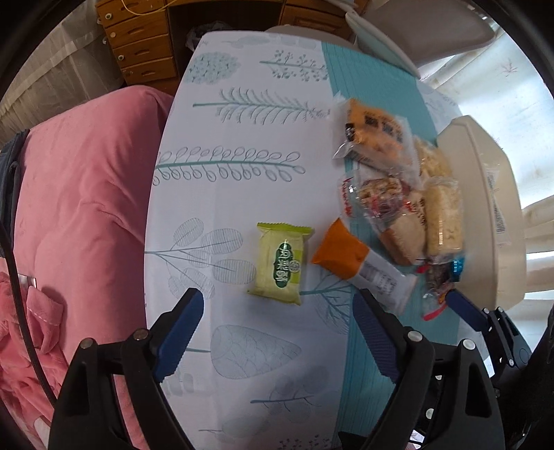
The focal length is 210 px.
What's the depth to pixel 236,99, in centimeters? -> 22.1
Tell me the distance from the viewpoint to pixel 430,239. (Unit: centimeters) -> 20.1
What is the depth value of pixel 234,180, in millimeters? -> 205
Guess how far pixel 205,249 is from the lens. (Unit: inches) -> 7.5
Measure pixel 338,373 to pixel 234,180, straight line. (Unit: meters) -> 0.234
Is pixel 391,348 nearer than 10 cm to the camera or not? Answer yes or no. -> Yes
